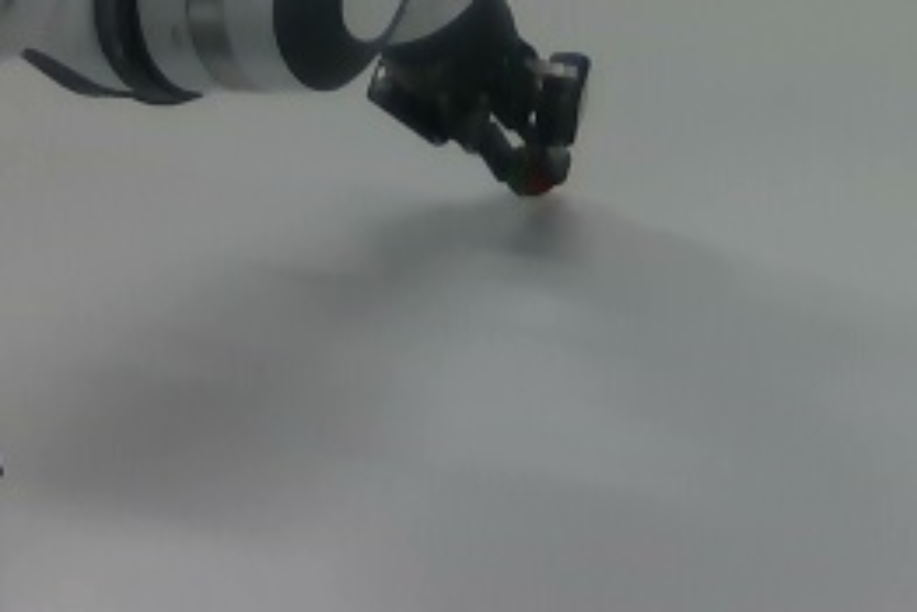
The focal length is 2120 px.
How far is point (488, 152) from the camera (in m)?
1.261
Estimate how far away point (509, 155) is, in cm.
128.7
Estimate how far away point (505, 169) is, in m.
1.282
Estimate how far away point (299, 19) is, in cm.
97.4
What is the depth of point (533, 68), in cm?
118.6
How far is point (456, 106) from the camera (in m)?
1.210
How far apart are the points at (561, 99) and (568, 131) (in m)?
0.032
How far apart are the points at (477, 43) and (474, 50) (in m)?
0.004
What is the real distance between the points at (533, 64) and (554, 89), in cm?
1.9
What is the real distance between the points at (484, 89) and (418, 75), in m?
0.049
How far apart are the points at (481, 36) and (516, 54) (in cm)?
3.5
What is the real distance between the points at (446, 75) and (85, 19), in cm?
21.3
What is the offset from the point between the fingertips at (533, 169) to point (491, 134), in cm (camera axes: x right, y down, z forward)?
-2.4, -2.2, -1.6
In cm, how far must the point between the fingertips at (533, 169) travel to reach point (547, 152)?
3.7
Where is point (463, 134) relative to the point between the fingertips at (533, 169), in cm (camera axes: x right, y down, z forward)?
-3.7, -2.2, -3.9
